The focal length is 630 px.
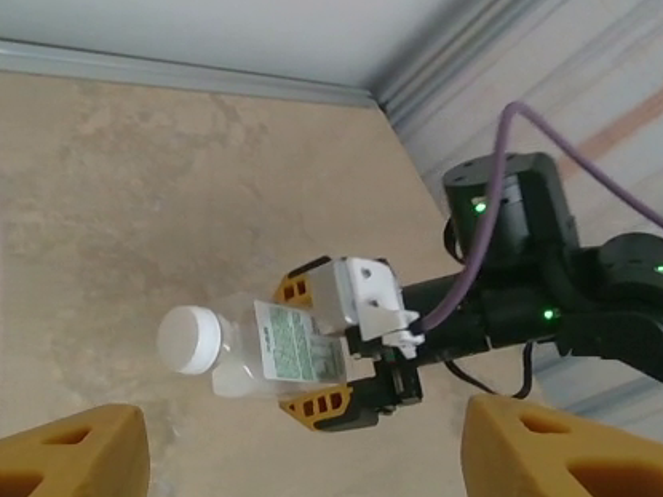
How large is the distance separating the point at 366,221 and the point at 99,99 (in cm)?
36.2

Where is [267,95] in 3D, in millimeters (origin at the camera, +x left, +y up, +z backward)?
(85, 205, -815)

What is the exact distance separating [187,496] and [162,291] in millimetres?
171

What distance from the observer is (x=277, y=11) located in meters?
0.806

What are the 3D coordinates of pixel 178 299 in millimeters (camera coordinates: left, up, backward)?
(139, -45, -561)

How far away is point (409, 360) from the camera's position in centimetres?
42.7

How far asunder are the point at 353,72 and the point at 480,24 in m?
0.216

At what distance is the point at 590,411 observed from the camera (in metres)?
0.904

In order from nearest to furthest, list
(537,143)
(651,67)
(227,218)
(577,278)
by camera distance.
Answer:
(577,278) → (227,218) → (651,67) → (537,143)

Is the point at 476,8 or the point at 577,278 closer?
the point at 577,278

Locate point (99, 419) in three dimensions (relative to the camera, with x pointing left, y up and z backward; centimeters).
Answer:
(3.1, -2.3, -8.4)

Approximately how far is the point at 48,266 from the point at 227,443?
0.206 meters

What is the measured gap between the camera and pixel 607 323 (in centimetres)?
37.5

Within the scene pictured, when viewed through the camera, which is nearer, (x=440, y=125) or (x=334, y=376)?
(x=334, y=376)

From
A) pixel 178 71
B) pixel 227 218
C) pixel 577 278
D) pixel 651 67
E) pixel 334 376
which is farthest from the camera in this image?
pixel 651 67

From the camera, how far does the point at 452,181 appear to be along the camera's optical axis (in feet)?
1.324

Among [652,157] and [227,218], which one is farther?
[652,157]

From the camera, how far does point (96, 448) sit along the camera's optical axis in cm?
7.6

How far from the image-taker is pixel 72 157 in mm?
561

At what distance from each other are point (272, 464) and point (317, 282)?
223 millimetres

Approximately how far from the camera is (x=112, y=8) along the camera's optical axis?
674mm

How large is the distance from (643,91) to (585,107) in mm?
74

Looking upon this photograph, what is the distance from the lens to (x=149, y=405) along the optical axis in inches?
19.40
